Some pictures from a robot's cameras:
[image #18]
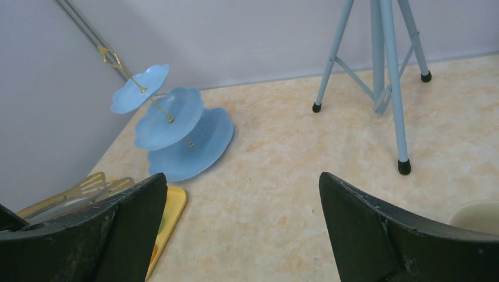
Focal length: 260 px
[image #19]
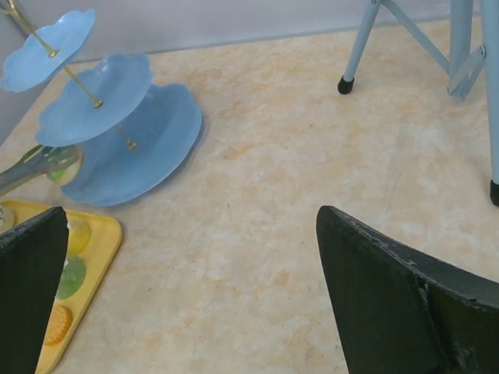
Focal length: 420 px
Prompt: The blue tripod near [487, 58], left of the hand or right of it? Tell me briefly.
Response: Confirmed: right.

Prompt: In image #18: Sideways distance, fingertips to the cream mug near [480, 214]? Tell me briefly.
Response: 24.0 centimeters to the right, more or less.

